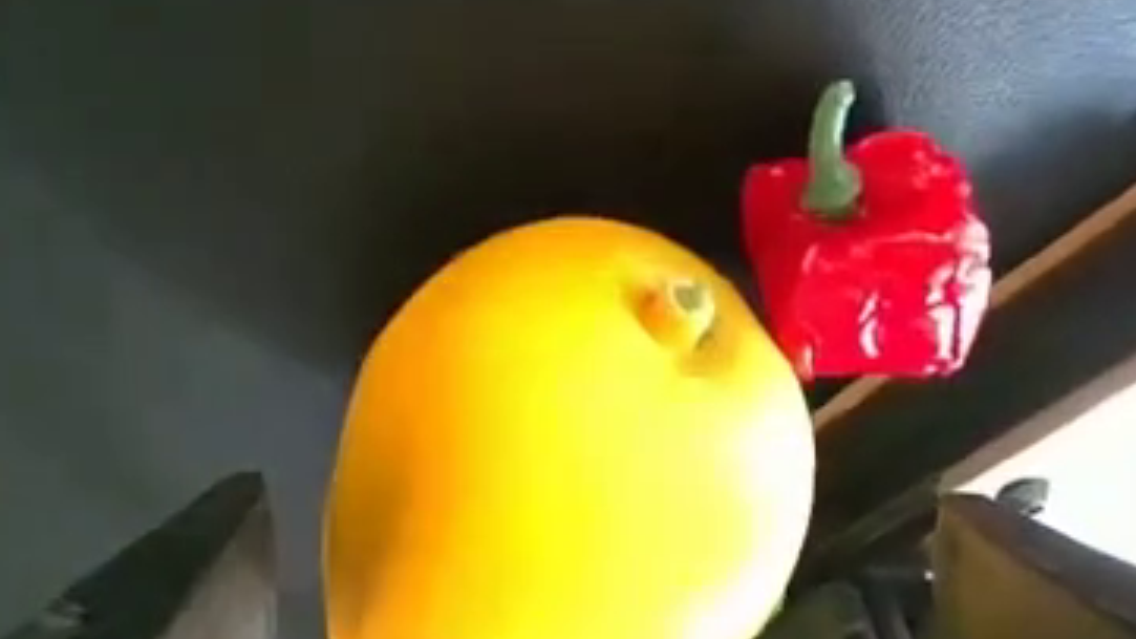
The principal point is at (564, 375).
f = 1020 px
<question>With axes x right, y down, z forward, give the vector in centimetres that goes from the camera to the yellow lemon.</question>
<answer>(0.1, 1.0, 10.0)</answer>
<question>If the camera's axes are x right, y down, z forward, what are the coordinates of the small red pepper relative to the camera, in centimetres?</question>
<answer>(3.3, -1.3, 10.8)</answer>
